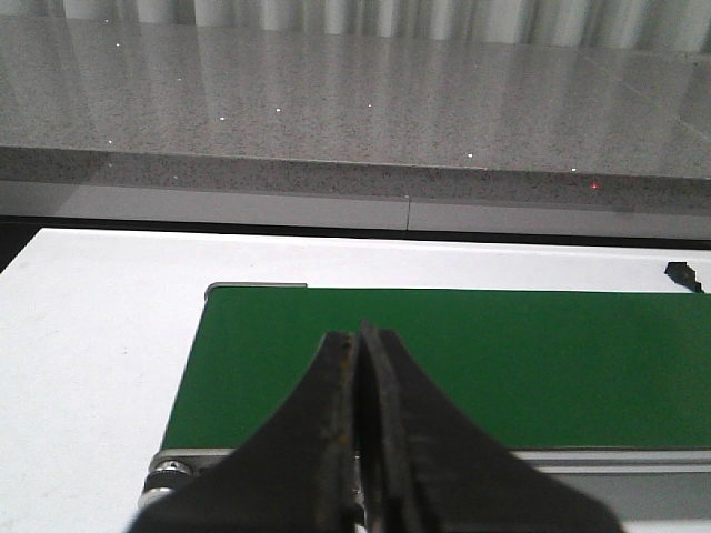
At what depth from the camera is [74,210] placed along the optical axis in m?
0.622

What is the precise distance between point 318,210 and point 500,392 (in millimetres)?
324

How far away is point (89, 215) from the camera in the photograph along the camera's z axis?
626 mm

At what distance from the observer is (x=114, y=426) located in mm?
402

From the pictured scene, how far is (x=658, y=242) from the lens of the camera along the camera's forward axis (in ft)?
2.131

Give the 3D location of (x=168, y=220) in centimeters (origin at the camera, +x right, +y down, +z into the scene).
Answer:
(-21.6, -2.5, 62.8)

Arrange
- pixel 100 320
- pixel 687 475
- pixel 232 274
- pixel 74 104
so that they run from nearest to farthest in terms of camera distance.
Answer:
1. pixel 687 475
2. pixel 100 320
3. pixel 232 274
4. pixel 74 104

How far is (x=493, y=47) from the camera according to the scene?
1.093 meters

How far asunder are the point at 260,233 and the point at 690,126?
0.582 metres

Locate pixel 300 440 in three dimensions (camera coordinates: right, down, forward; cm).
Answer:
(-0.8, 2.7, 7.4)

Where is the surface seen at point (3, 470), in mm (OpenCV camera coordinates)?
(-236, 153, 367)

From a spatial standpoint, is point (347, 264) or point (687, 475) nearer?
point (687, 475)

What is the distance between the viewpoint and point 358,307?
0.425m

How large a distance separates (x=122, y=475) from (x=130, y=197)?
0.332 meters

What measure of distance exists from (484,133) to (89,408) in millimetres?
512

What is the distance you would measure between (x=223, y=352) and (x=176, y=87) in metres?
0.526

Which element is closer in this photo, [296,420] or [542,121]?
[296,420]

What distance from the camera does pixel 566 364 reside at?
383 millimetres

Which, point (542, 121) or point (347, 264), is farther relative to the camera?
point (542, 121)

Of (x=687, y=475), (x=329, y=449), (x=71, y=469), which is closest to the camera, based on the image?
(x=329, y=449)

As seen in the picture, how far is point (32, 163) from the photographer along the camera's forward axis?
0.587 metres

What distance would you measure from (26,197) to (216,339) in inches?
14.62

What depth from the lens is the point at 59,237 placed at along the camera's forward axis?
609 millimetres
